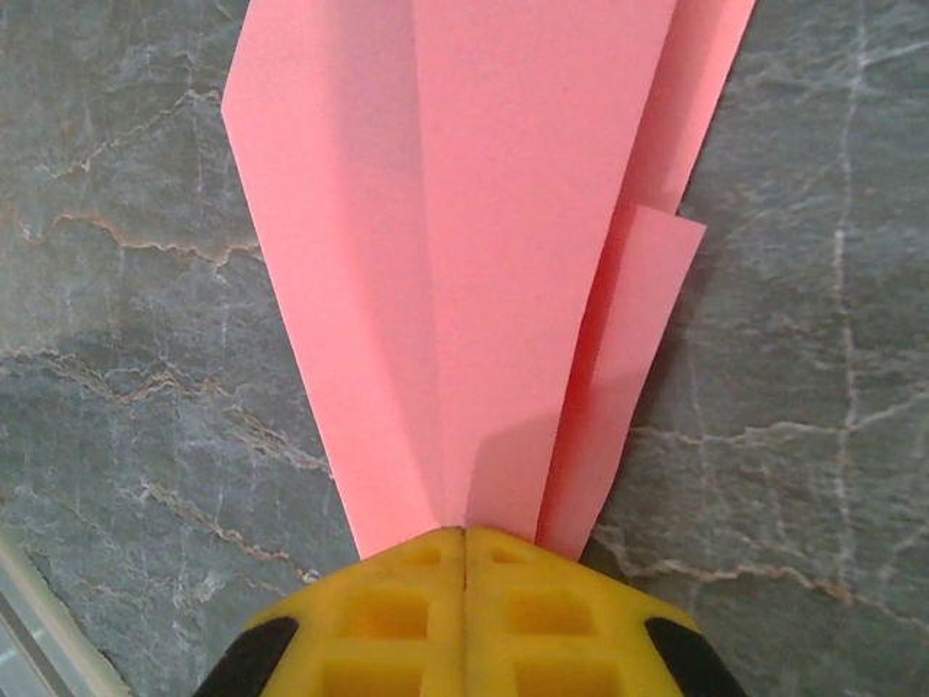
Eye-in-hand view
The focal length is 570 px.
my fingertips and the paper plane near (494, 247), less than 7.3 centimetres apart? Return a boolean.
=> true
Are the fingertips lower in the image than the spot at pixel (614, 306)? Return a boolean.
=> true
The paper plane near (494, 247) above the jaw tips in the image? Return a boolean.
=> true
